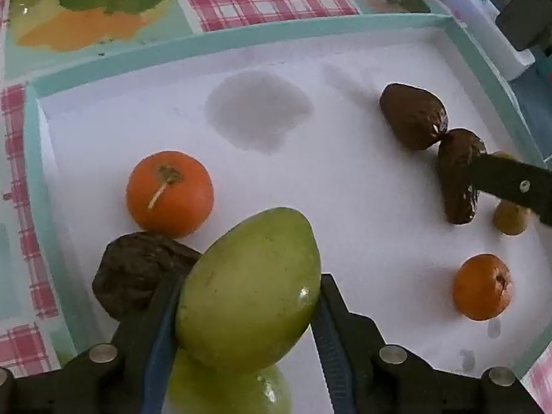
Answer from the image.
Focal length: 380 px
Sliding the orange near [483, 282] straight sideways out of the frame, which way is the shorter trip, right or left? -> Right.
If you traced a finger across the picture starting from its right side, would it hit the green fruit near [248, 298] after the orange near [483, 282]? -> Yes.
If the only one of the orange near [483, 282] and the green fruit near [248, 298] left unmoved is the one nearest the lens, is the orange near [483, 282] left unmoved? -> No.
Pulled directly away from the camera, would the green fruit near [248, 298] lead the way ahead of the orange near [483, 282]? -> No.
